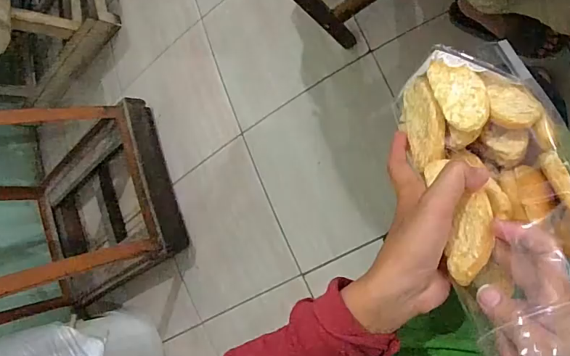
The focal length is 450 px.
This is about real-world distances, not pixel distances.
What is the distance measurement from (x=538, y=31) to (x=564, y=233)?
0.739 m

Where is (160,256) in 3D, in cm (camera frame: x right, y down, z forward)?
(-35.8, 20.6, 121.4)

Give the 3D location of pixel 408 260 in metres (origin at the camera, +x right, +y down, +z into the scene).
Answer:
(0.075, 0.051, 0.263)

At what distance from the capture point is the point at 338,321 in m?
0.273

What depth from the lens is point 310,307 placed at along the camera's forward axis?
29.1cm

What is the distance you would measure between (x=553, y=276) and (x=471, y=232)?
0.204ft

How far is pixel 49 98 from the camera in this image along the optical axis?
1571 millimetres

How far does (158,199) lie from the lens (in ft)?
4.083

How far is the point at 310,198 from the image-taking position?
43.24 inches

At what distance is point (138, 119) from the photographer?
1295mm

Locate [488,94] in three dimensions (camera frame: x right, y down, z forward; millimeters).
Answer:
(152, -68, 314)

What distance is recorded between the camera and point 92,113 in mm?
1286

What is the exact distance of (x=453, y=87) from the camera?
324 millimetres

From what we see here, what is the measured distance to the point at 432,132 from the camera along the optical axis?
331 millimetres
